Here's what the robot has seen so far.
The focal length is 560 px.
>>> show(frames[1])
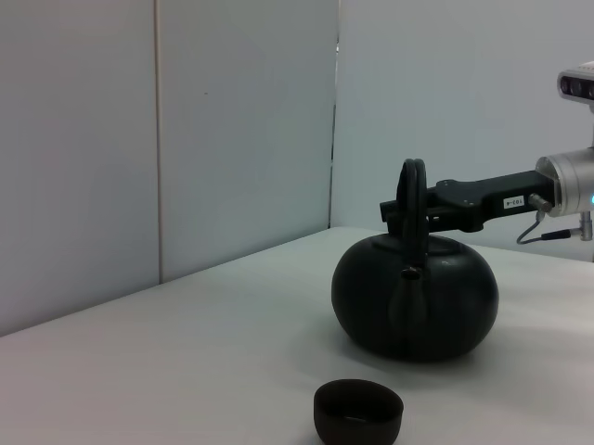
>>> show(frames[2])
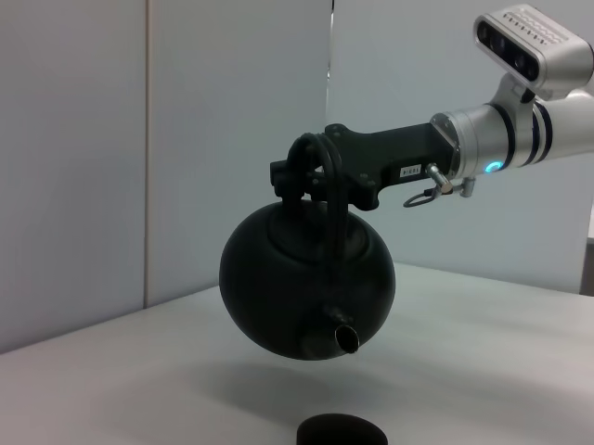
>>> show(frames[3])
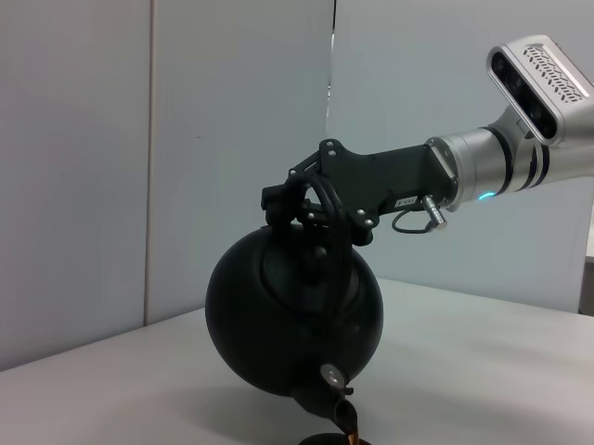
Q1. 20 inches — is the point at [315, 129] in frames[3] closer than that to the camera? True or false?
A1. False.

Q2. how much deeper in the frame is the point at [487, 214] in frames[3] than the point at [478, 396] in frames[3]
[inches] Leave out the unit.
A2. 13.5

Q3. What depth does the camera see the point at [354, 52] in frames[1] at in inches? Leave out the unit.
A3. 35.3

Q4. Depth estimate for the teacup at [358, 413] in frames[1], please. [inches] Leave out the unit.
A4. 13.7

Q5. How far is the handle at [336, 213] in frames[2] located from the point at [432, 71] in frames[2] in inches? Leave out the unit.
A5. 22.1

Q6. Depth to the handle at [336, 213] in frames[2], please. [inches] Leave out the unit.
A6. 13.8

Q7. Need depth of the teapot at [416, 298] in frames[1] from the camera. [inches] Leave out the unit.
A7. 15.3

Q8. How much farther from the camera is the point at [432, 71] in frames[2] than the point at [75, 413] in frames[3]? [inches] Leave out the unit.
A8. 16.5

